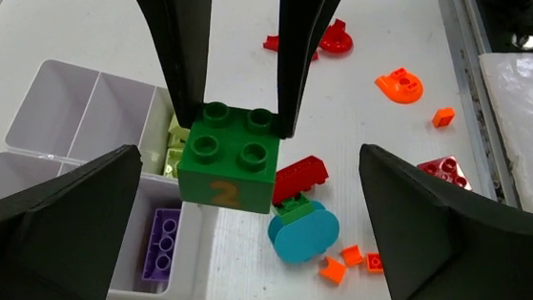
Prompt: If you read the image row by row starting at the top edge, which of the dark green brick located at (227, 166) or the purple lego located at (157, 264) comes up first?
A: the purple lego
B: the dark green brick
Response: B

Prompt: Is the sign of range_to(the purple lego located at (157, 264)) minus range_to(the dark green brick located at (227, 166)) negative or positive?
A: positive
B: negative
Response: A

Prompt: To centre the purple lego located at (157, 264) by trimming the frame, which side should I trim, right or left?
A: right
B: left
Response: A

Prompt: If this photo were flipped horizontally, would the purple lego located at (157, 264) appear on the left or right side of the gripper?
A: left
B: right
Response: B

